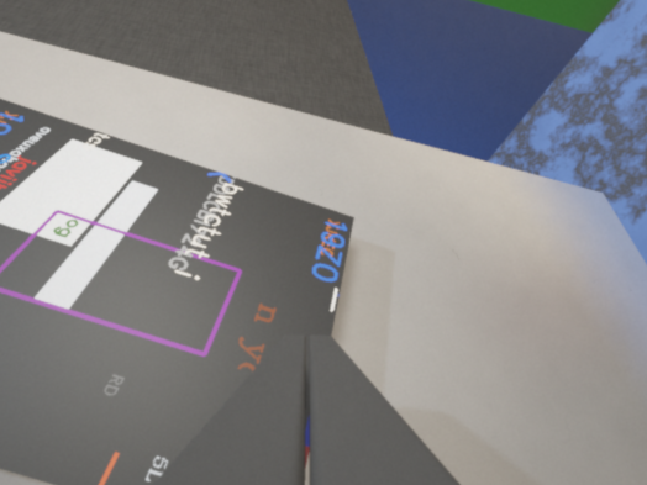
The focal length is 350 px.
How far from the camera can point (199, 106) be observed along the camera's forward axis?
21.4 cm

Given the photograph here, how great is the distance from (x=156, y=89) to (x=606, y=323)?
0.292m

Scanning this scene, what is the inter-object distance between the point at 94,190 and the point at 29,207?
22 mm

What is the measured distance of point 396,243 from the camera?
18.9cm

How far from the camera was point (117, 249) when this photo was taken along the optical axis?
0.123 metres

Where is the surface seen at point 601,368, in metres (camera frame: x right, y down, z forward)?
(0.134, 0.061, 0.176)

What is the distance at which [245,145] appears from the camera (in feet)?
0.668

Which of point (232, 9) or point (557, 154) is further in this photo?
point (557, 154)

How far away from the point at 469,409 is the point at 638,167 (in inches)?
17.75

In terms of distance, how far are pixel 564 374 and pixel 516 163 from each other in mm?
525

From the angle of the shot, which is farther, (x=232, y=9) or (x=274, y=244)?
(x=232, y=9)

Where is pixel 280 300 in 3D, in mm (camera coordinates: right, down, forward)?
(-16, 22, 129)

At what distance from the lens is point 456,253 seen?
196 mm

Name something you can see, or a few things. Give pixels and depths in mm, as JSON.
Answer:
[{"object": "book", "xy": [94, 295], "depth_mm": 111}]

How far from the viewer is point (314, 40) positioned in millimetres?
314

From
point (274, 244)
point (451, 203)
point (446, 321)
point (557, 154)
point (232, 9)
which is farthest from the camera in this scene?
point (557, 154)

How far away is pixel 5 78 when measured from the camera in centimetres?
18.4

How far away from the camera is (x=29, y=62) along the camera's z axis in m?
0.196
